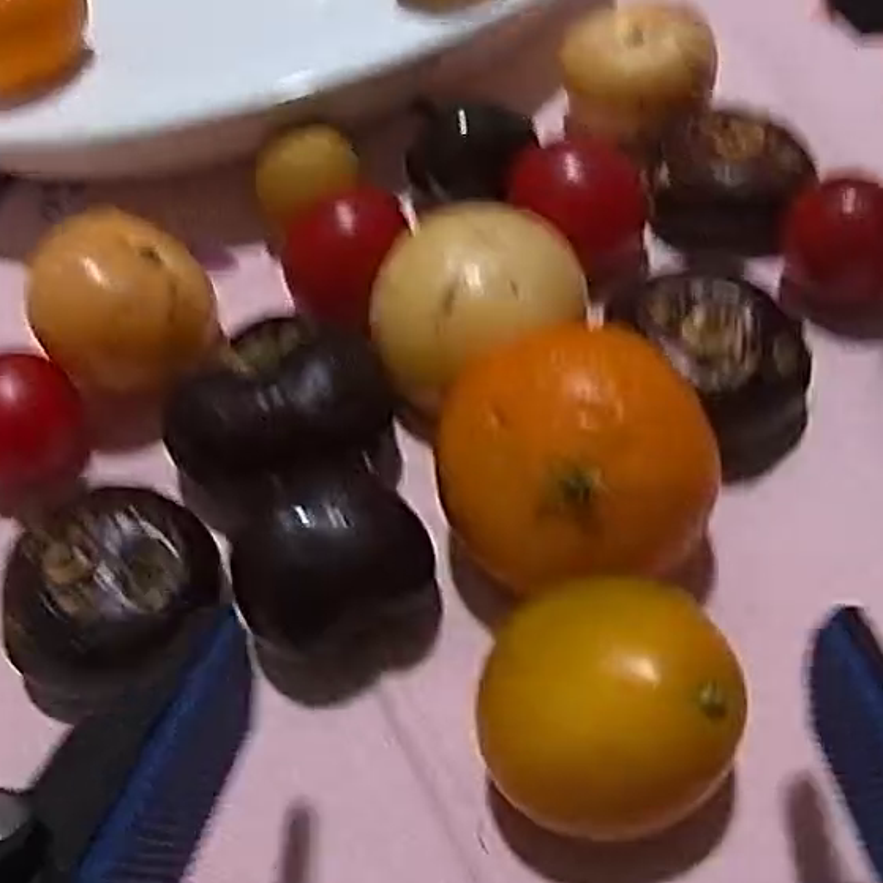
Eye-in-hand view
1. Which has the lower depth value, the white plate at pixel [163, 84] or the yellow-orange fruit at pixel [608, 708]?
the yellow-orange fruit
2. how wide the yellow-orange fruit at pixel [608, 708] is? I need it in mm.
~37 mm
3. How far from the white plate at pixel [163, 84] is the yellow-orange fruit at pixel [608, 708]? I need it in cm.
~24.0 cm
